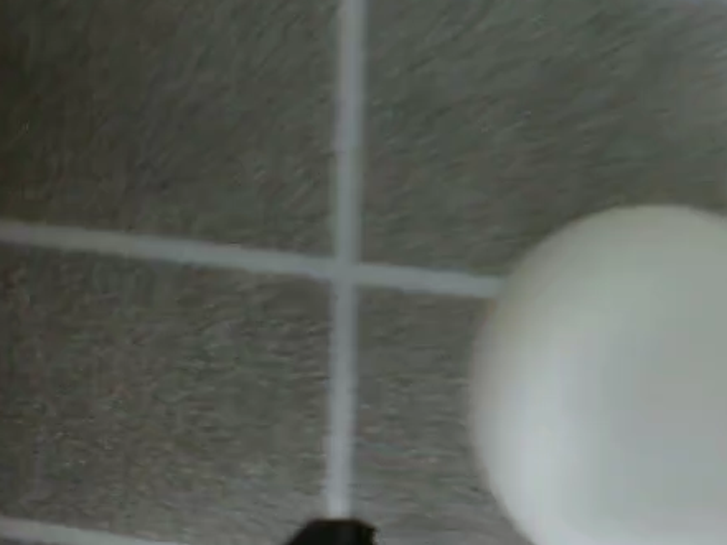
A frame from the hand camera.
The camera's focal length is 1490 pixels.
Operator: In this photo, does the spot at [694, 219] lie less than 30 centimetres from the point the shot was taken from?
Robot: yes
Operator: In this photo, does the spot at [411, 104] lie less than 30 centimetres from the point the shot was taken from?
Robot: yes
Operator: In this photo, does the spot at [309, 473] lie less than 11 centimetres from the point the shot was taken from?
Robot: no
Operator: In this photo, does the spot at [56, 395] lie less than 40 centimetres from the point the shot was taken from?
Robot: yes
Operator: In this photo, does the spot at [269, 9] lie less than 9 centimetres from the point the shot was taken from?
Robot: no
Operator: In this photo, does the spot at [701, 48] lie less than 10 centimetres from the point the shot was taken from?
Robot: no
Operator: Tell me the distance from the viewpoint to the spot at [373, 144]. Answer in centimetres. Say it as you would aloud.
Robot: eighteen centimetres
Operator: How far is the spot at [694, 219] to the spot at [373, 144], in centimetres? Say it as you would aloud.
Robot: five centimetres
